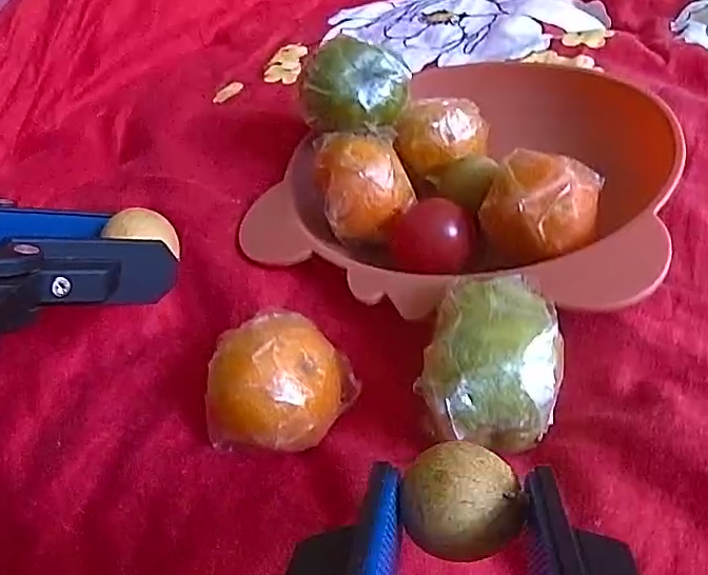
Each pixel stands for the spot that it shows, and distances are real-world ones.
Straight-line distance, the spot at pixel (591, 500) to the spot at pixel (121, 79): 15 inches.
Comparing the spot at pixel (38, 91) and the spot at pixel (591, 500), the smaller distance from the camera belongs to the spot at pixel (591, 500).
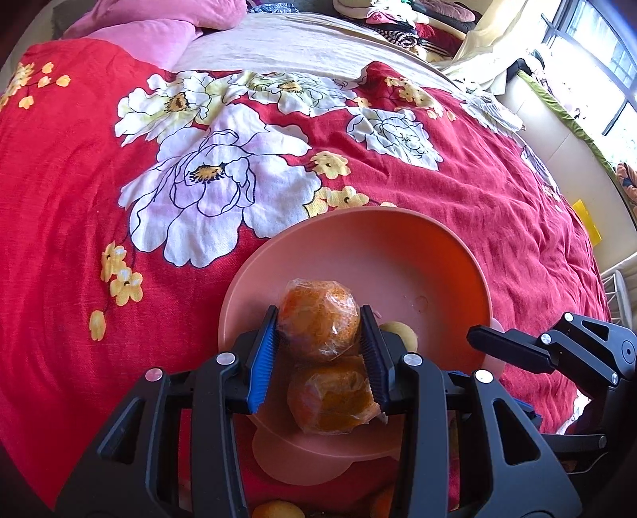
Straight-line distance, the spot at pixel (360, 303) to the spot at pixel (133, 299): 5 inches.
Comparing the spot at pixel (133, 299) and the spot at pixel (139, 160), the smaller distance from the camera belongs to the spot at pixel (133, 299).
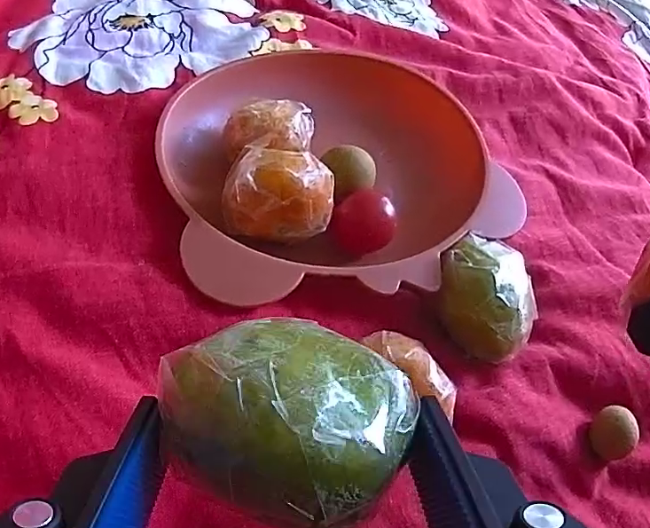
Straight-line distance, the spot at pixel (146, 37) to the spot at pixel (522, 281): 9 inches.
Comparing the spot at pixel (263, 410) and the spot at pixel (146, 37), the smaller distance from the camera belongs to the spot at pixel (263, 410).
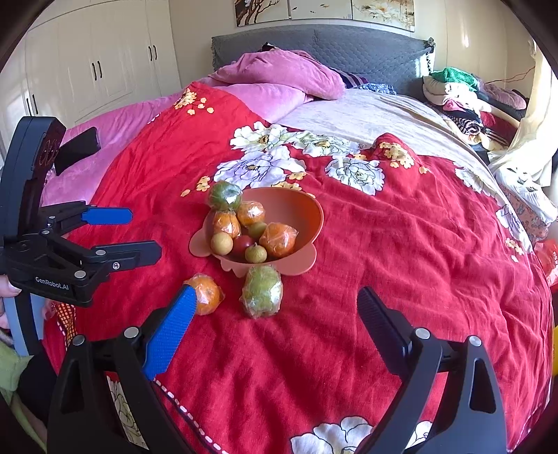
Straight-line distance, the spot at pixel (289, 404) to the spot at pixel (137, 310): 7 inches.
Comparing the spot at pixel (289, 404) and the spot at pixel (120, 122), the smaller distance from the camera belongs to the spot at pixel (289, 404).
